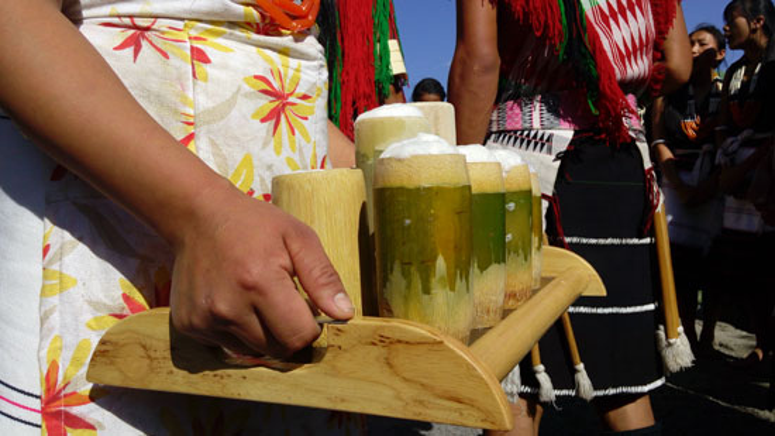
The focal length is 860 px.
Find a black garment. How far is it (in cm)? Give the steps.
Location: (619, 264)
Endpoints: (602, 140), (605, 394)
Apparent size = sqrt((605 - 602)^2 + (394 - 140)^2) = 254 px
Actual size ≈ 44.0 cm
Distance from the camera = focal length * actual size / apparent size = 860 * 44.0 / 254 = 149.0 cm
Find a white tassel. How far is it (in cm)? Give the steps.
Location: (675, 350)
Endpoints: (662, 326), (684, 368)
Apparent size = sqrt((684 - 662)^2 + (368 - 326)^2) = 47 px
Actual size ≈ 8.3 cm
Distance from the camera = focal length * actual size / apparent size = 860 * 8.3 / 47 = 151.9 cm
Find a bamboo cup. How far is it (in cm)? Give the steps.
Location: (424, 236)
Endpoints: (416, 138), (431, 325)
Apparent size = sqrt((431 - 416)^2 + (325 - 138)^2) = 188 px
Actual size ≈ 18.0 cm
Distance from the camera = focal length * actual size / apparent size = 860 * 18.0 / 188 = 82.3 cm
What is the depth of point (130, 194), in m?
0.778
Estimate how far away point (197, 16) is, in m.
0.863
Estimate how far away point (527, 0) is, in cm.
139.2
